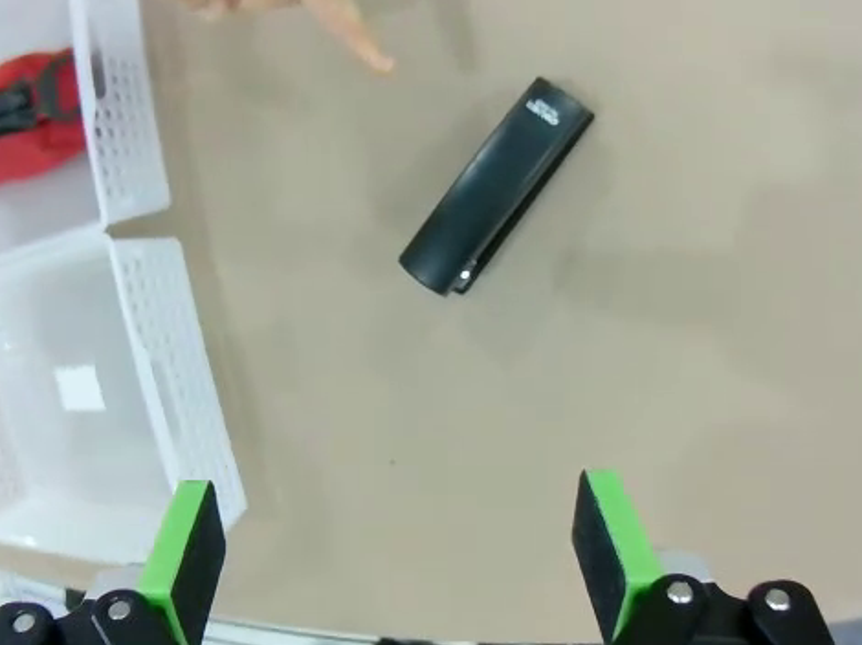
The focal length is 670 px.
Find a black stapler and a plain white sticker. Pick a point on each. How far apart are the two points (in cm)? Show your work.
Black stapler: pixel (496, 187), depth ≈ 30.3 cm
Plain white sticker: pixel (81, 394), depth ≈ 48.8 cm
Offset in the image plane ≈ 31.9 cm
Depth offset = 48.8 - 30.3 = 18.5 cm
Distance = sqrt(offset in the image plane^2 + depth offset^2) = sqrt(31.9^2 + 18.5^2) = 36.9 cm
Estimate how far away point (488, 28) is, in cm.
32.8
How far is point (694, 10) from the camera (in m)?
0.29
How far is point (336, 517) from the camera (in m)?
0.42
